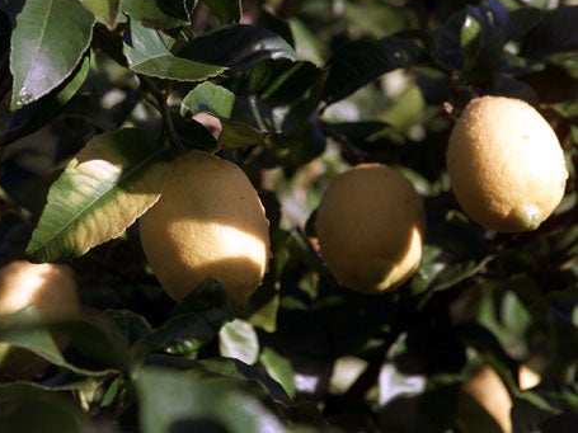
Q: Figure out whether the surface at (x=413, y=60) or the green leaf at (x=99, y=194) is nearer the camera.
A: the green leaf at (x=99, y=194)
Q: Depth comparison between the ripe lemon at (x=207, y=229) and the surface at (x=524, y=20): which is farther?
A: the surface at (x=524, y=20)
Q: Is the surface at (x=156, y=180) set back farther from the camera than the surface at (x=389, y=332)? Reply YES or NO.
A: NO
Q: Straight-line distance, the green leaf at (x=99, y=194) to the ripe lemon at (x=207, y=229)? Report lengths in cm.
A: 5.6 cm
